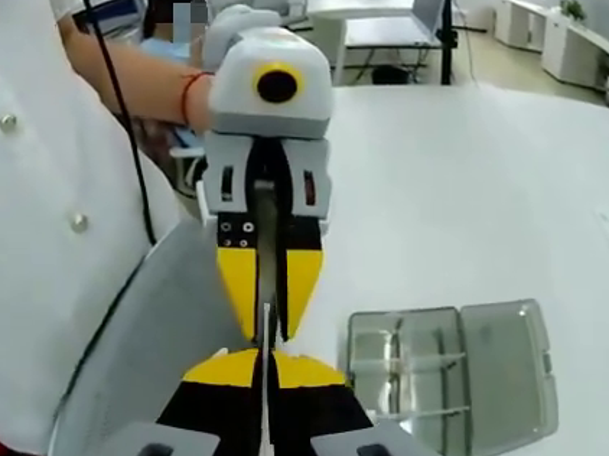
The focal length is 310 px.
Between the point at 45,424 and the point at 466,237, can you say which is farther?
the point at 466,237

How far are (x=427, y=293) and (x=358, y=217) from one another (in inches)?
5.95

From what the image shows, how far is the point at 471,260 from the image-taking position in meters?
0.365

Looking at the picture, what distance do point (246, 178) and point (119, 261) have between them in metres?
0.128

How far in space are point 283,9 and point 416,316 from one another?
3.894 meters

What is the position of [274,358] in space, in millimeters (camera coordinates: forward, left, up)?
(108, 10, -49)

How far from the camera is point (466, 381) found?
0.234m

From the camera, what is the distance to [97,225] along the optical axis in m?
0.187

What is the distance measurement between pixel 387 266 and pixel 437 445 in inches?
8.96

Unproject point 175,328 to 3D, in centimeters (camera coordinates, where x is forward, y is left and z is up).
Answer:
(25.0, 11.5, -9.3)

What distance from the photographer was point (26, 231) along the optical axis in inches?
5.14

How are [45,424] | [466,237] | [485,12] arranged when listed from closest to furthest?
[45,424]
[466,237]
[485,12]

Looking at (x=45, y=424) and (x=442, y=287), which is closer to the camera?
(x=45, y=424)

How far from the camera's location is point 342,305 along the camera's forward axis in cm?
35.1

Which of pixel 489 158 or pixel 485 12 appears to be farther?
pixel 485 12

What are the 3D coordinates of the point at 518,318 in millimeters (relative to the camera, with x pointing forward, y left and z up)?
(275, -247, -103)

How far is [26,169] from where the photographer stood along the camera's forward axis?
0.428ft

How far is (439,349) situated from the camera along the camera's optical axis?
0.296m

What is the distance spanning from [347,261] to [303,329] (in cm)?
10.6

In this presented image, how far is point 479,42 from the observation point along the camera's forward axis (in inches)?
126.73

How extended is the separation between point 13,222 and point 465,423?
15.00 inches

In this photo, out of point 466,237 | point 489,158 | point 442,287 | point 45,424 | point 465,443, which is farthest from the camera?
point 489,158

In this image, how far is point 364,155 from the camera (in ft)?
1.744
